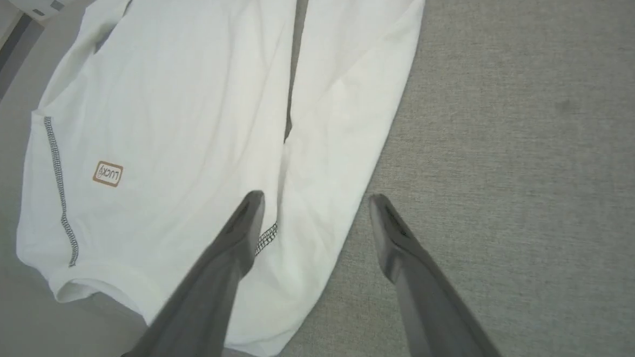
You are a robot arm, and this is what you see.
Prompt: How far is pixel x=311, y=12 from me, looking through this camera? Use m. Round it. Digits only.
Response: 0.24

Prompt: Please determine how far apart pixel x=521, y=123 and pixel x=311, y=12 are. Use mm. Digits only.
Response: 195

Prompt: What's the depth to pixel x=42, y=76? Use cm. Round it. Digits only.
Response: 36

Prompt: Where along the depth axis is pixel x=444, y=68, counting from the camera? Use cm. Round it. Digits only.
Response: 19

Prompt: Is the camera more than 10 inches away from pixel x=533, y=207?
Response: no

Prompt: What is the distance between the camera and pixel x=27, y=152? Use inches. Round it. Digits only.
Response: 12

